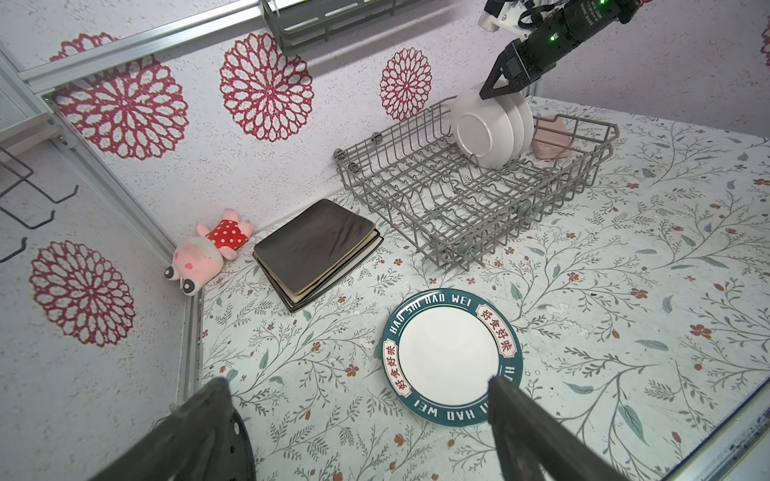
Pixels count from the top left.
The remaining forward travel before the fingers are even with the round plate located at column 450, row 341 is 218 millimeters.
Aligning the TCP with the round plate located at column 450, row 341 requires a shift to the right.
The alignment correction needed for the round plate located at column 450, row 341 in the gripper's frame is 130 millimeters to the right and 207 millimeters down.
